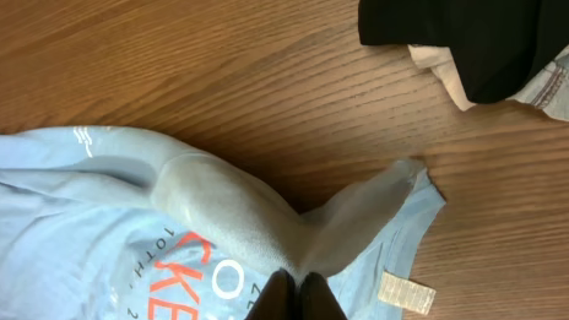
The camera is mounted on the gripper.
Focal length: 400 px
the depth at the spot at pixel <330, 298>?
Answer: 7.7cm
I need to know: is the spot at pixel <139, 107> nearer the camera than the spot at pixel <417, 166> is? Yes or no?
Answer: no
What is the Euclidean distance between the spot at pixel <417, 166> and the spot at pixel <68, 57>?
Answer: 41.1cm
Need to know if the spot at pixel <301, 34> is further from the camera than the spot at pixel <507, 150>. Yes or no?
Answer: yes
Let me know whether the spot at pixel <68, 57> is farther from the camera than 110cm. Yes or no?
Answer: no
